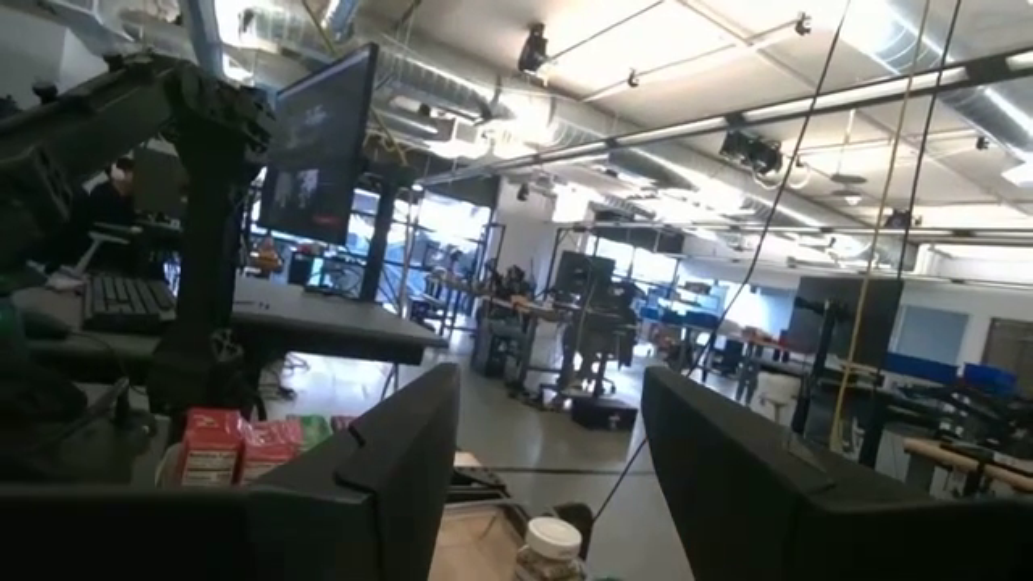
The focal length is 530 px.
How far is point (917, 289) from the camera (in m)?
4.416
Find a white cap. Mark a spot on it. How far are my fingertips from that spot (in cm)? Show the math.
Where the fingertips would meet: at (563, 383), depth ≈ 10.9 cm
White cap: at (554, 538), depth ≈ 41.7 cm
Forward = object depth - fingertip depth = 41.7 - 10.9 = 30.8 cm
Right of the fingertips ≈ 2.3 cm
Down from the fingertips ≈ 17.7 cm
Straight-line distance = √(forward² + right² + down²) = √(30.8² + 2.3² + 17.7²) = 35.6 cm
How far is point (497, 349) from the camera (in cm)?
493.2
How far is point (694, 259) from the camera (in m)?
4.959
